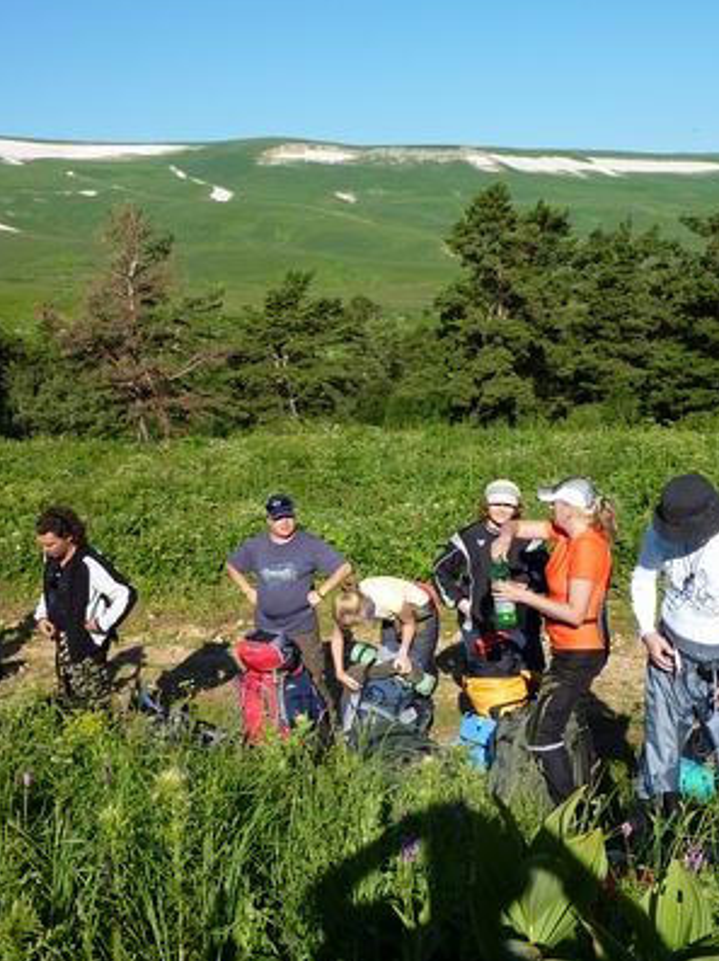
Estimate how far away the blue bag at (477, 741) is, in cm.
571.7
